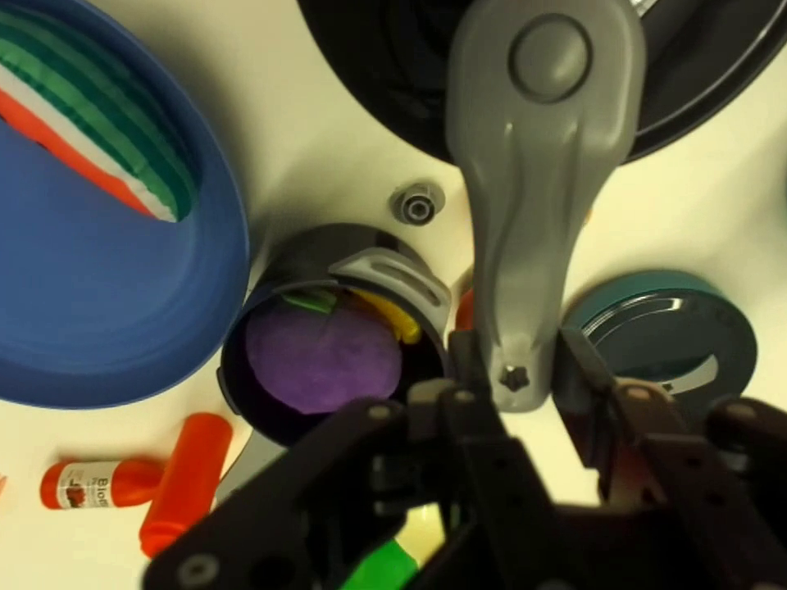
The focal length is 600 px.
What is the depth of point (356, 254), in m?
0.279
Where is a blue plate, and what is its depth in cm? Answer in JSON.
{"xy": [38, 279], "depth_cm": 36.4}
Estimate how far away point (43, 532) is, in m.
0.489
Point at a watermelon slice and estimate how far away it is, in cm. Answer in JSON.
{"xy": [63, 122], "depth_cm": 26.6}
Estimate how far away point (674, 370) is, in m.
0.359
